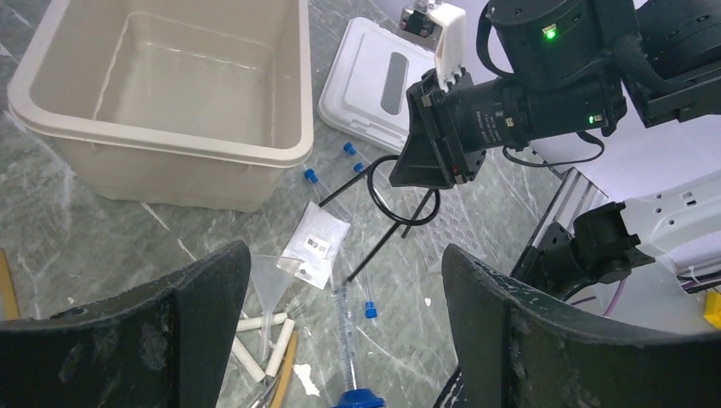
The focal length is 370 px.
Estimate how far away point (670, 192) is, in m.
0.42
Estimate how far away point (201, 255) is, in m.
0.38
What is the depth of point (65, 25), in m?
0.29
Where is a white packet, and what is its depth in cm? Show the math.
Location: (319, 235)
Edges: (293, 234), (335, 256)
Size in pixels = √((335 − 293)² + (256 − 234)²) = 47 px
Actual size ≈ 5.7 cm
Depth = focal length × actual size ÷ size in pixels = 370 × 5.7 ÷ 47 = 44.9 cm
